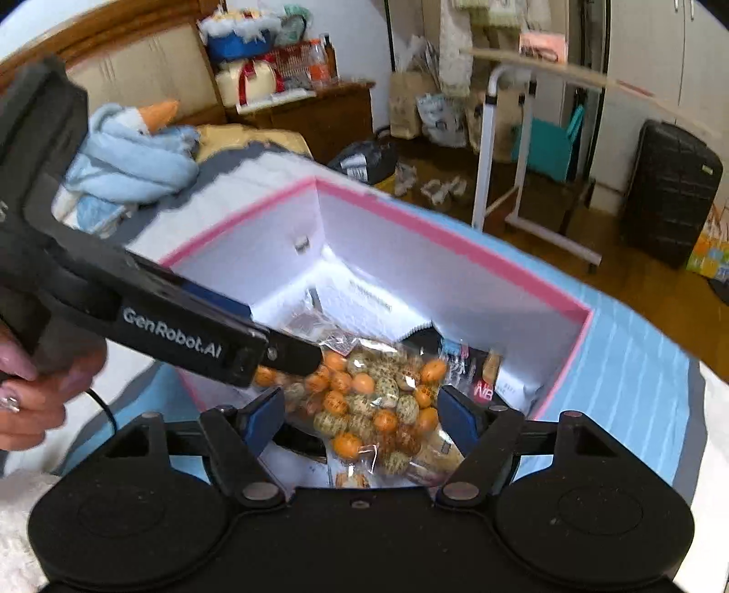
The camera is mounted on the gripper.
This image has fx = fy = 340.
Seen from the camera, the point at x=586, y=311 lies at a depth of 18 centimetres.
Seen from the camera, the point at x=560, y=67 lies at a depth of 46 centimetres.
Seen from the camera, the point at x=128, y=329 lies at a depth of 9 centimetres.
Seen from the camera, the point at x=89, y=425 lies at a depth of 28 centimetres.
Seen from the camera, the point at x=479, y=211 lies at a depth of 84 centimetres.
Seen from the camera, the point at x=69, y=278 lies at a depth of 7 centimetres.
